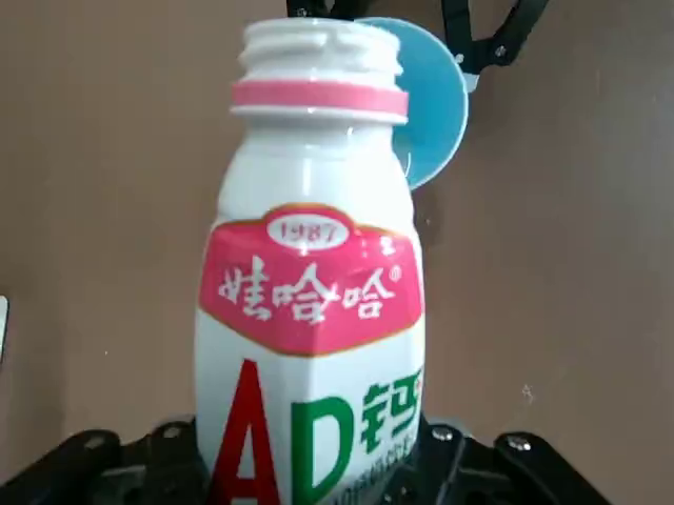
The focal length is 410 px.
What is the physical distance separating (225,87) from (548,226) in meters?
0.22

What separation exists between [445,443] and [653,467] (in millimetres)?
230

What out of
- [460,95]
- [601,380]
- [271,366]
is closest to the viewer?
[271,366]

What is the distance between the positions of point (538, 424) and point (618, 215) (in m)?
0.14

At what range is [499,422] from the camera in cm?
24.5

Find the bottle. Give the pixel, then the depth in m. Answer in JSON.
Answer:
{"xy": [311, 221], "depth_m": 0.075}

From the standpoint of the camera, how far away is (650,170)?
0.815ft

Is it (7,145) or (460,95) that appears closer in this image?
(460,95)

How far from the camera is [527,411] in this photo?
0.803ft

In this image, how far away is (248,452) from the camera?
3.26 inches

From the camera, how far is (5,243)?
0.830ft

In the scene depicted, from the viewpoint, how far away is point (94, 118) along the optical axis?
0.26 meters

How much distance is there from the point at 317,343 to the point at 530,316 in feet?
0.69

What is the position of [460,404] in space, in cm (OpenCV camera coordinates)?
(7.4, 8.8, 24.6)

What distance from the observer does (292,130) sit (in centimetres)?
7.9

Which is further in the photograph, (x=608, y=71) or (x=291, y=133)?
(x=608, y=71)

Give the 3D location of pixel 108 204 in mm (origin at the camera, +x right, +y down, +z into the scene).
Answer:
(-143, -34, 253)

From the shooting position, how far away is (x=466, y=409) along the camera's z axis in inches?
9.66
